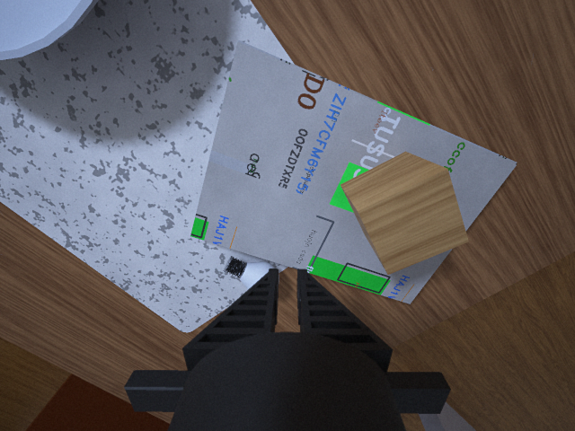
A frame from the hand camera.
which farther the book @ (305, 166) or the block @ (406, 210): the book
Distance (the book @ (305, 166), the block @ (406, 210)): 7cm
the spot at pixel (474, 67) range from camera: 15cm
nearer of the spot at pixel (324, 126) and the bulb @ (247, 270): the spot at pixel (324, 126)
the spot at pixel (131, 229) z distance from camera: 20cm
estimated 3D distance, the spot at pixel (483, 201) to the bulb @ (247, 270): 18cm
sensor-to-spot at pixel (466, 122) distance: 16cm
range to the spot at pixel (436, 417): 120cm
